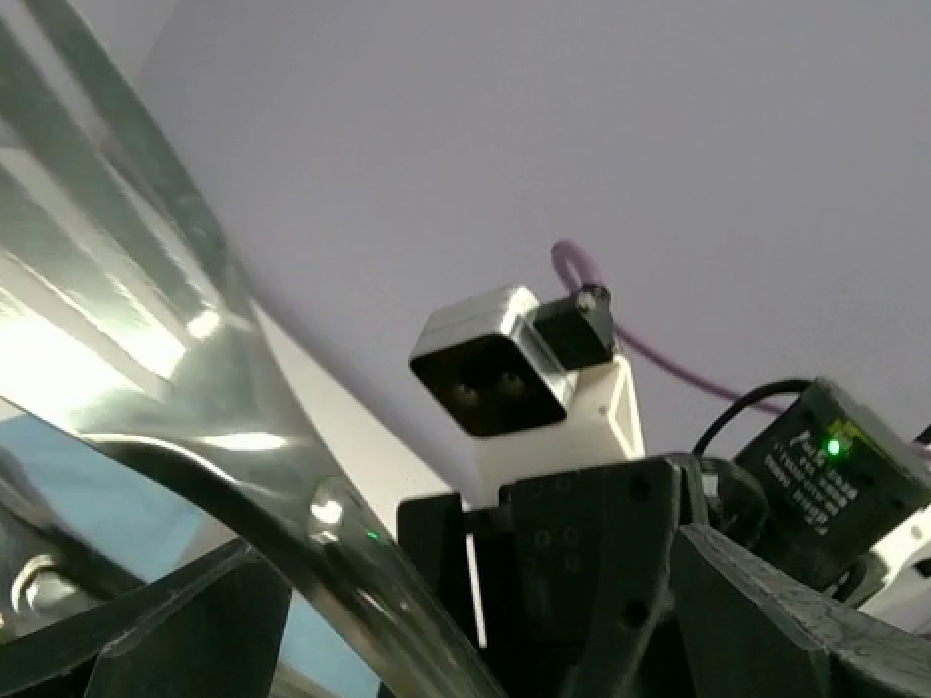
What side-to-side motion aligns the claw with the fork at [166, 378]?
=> left: 3.8 cm
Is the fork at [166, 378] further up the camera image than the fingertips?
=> yes
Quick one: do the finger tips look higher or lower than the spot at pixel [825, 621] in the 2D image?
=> higher
